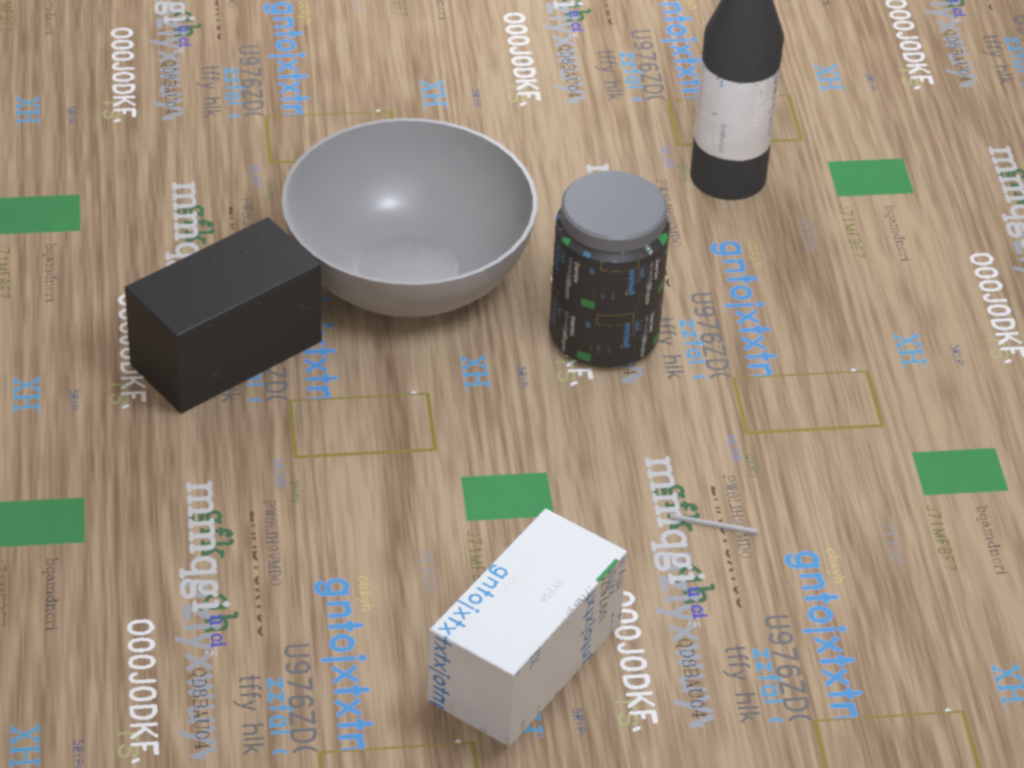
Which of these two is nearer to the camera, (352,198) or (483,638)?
(483,638)

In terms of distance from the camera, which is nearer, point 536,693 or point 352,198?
point 536,693

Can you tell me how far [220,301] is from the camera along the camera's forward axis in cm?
211.0

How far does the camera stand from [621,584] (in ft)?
6.496

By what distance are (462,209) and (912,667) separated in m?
0.526

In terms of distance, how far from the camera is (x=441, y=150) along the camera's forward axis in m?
2.281

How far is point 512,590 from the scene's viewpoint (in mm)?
1933

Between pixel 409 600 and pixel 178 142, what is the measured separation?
510 millimetres

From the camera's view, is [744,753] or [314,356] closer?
[744,753]

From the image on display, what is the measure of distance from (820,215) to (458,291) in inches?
12.91

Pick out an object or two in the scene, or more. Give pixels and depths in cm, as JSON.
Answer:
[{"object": "bowl", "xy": [410, 214], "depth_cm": 228.8}]

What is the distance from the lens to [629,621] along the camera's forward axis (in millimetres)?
2013

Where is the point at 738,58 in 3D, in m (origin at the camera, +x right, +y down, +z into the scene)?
(0.168, -0.241, 2.233)

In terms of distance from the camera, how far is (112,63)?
242.2 cm

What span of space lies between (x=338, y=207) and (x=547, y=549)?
1.382 feet

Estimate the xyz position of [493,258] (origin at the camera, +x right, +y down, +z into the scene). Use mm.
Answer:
(-14, -94, 2245)

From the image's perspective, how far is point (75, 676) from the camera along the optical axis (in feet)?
6.432

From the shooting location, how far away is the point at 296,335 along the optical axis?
7.126 ft
